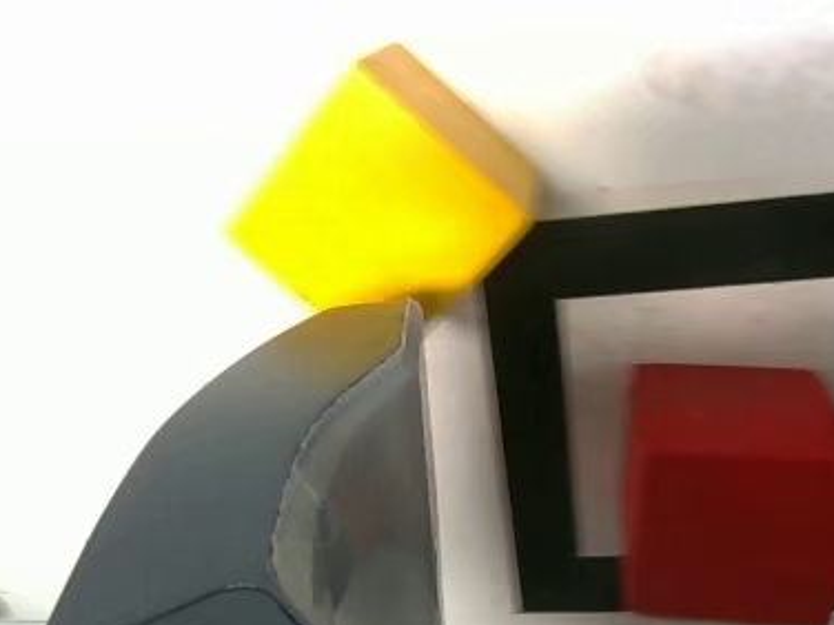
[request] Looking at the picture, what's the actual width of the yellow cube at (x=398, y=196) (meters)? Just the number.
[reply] 0.039
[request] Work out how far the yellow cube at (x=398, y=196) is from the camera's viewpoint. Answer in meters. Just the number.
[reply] 0.148
